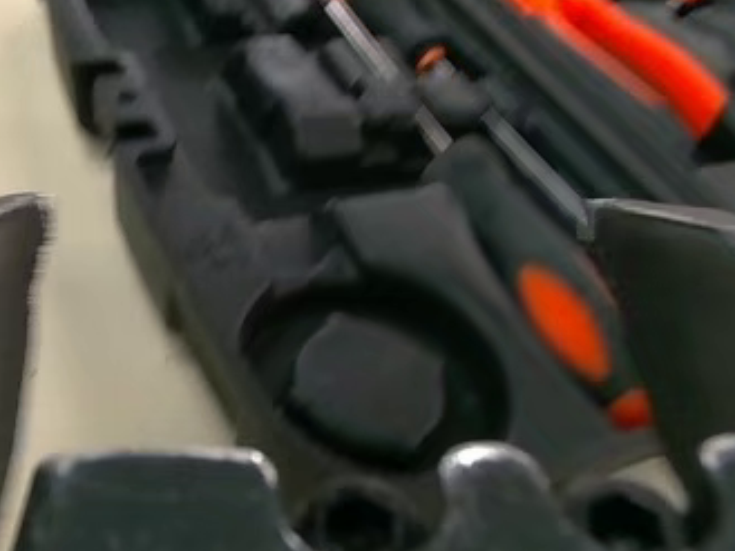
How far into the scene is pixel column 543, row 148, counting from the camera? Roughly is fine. 26 cm.
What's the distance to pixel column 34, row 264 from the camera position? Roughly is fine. 10 cm.
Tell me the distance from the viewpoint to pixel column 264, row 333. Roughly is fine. 19 cm.
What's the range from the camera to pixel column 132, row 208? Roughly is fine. 20 cm.
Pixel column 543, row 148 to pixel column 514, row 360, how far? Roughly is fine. 9 cm.
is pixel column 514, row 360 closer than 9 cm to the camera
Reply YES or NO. NO.
